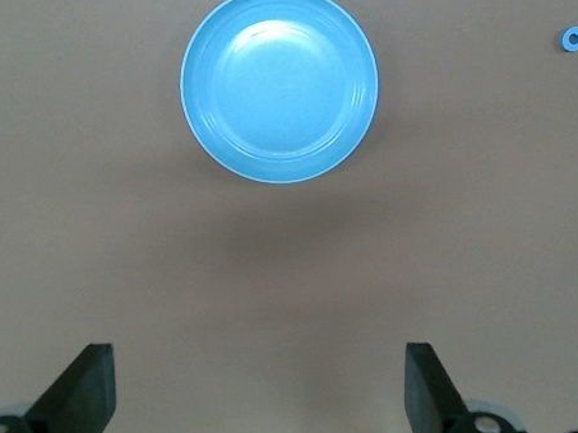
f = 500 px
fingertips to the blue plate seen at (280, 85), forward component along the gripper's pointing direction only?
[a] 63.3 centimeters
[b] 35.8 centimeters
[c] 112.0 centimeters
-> b
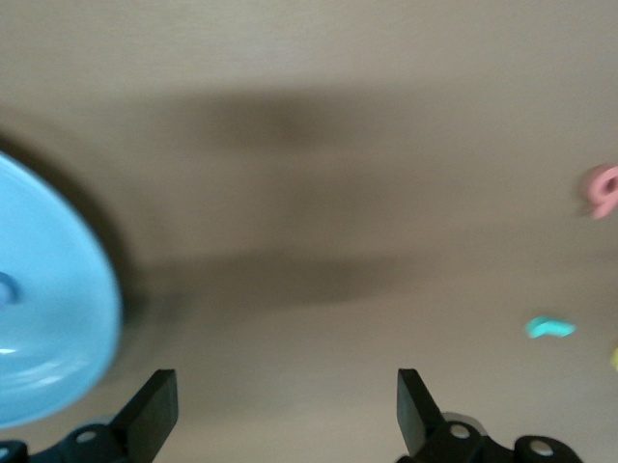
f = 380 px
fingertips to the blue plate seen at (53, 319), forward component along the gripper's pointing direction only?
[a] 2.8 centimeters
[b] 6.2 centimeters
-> b
